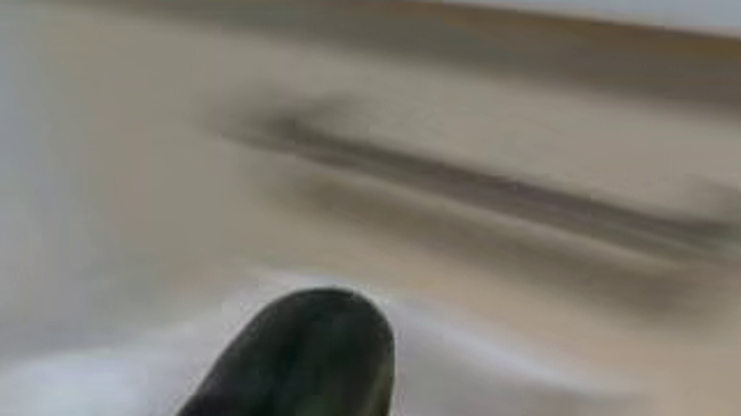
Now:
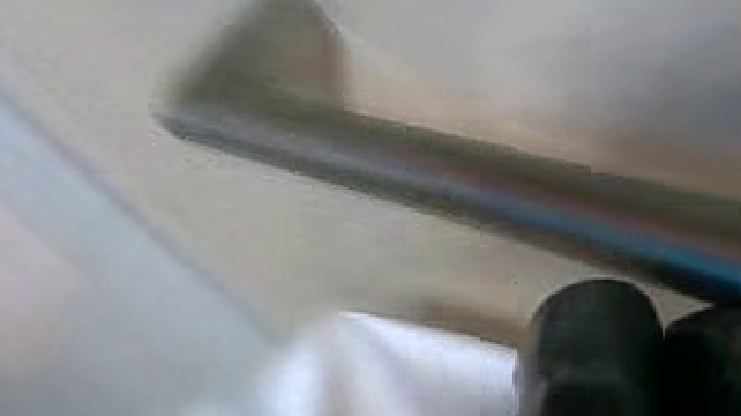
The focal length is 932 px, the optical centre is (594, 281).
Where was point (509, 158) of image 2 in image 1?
[397, 161]
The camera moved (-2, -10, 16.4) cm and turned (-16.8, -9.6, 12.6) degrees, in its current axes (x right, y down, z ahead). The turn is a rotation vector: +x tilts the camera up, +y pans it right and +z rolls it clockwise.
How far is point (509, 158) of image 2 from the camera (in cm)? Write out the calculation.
Same point in image 1: (397, 161)
Lens distortion: small
With the camera's turn undone = (397, 161) rotated by (16.8, 9.6, -12.6) degrees = (493, -95)
Parallax in y = -95 - 158 = -253 px
Pixels from centre = -95 - 281 = -376 px
Depth = (focal length × move down - pixels from centre × move ahead) / parallax = (932 × (-10) - (-376) × 16.4) / (-253) = (-9320 - (-6166.4)) / (-253) = -3153.6 / (-253) = 12.5 cm
